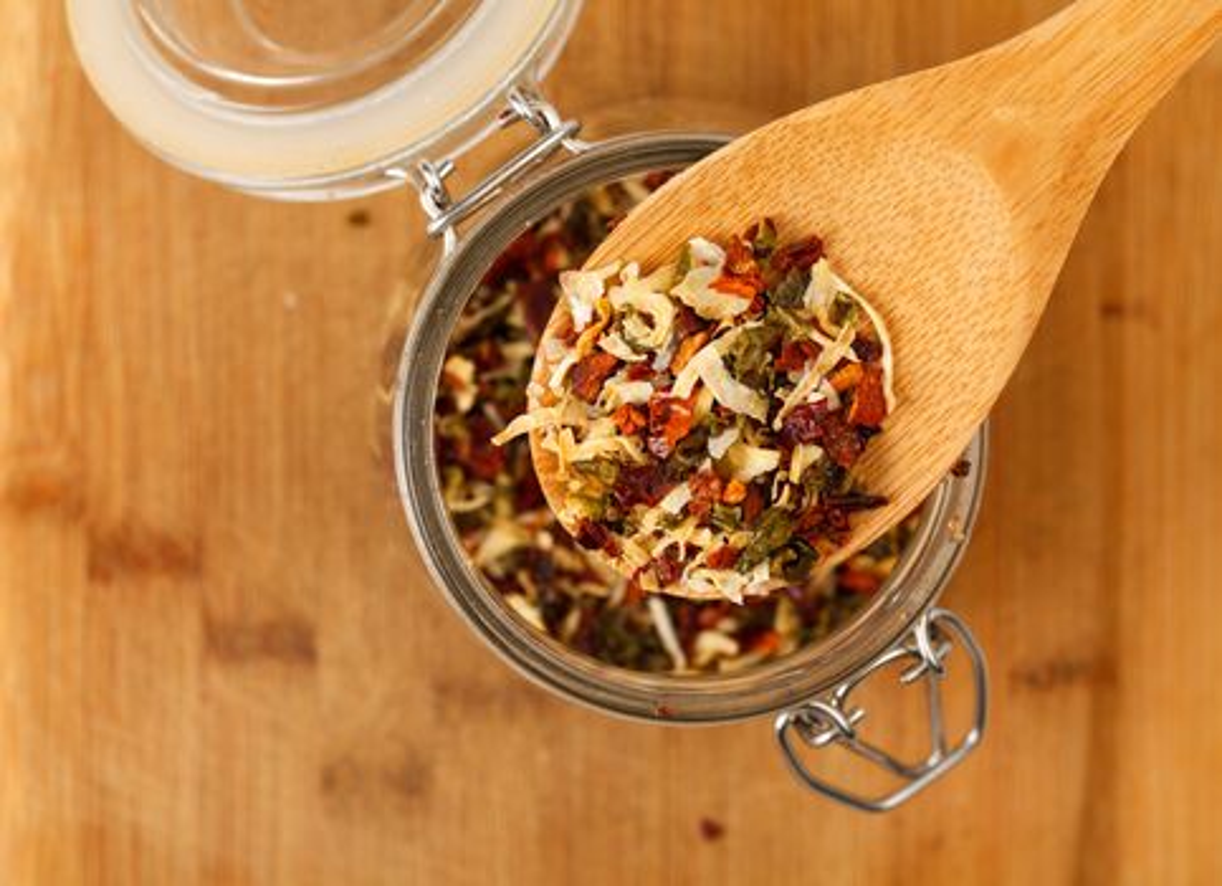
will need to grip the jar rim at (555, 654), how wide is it ~7.6 centimeters
